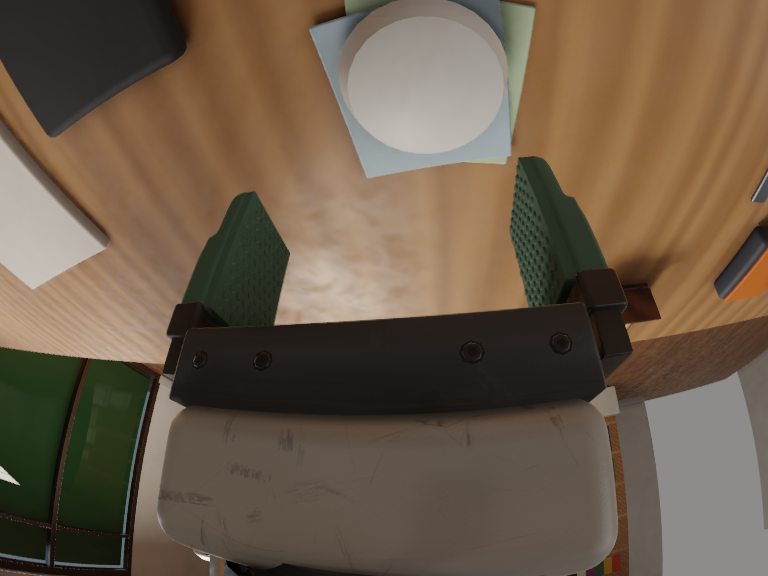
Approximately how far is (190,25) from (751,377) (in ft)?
21.578

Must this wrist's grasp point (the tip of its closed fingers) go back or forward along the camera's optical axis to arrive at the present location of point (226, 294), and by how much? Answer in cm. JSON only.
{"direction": "back", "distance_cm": 3.0}

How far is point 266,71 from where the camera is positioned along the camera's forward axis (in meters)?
0.166

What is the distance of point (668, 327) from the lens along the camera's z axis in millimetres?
417

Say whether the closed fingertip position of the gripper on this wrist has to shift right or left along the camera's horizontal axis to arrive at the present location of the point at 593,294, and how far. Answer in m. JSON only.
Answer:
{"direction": "right", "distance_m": 0.047}

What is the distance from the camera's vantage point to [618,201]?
234mm

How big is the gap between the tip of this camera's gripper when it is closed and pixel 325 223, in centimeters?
15.5

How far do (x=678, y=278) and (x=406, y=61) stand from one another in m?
0.406

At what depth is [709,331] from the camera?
2.077m

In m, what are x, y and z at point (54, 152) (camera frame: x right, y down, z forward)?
(-0.291, -0.120, 0.187)

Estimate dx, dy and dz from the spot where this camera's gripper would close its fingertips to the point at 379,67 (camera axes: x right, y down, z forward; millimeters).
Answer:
(-4, -68, 4)

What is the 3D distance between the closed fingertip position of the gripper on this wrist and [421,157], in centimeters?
10.3

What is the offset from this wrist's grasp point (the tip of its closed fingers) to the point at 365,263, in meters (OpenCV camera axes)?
(-0.019, 0.008, 0.188)

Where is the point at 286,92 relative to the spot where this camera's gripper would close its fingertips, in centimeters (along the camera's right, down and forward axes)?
(-6.0, -8.8, 5.1)

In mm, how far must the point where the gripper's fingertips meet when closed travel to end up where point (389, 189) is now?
123

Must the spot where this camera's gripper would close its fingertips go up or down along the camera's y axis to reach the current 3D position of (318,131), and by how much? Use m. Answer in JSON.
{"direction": "up", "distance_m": 0.070}

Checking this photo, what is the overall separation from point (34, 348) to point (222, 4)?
121.7 cm

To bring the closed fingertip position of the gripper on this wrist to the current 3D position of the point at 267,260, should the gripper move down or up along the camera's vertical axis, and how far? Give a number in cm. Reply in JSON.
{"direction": "down", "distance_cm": 2.0}

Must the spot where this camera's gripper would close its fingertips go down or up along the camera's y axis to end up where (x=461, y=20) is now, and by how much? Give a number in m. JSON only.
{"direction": "up", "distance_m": 0.087}

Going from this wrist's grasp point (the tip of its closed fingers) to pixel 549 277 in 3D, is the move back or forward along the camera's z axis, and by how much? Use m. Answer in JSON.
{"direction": "back", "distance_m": 0.041}
